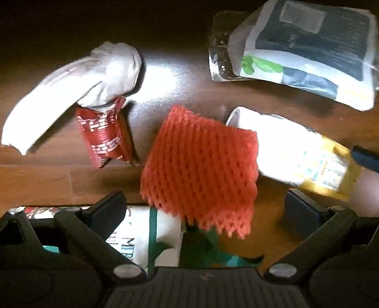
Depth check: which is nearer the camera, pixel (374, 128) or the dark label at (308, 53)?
The dark label at (308, 53)
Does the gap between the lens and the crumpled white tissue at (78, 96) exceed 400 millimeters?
No
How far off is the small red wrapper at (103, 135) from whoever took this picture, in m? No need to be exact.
0.20 meters
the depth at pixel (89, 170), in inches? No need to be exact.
9 inches
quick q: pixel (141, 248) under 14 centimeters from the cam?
No
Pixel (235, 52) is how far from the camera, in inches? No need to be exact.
7 inches
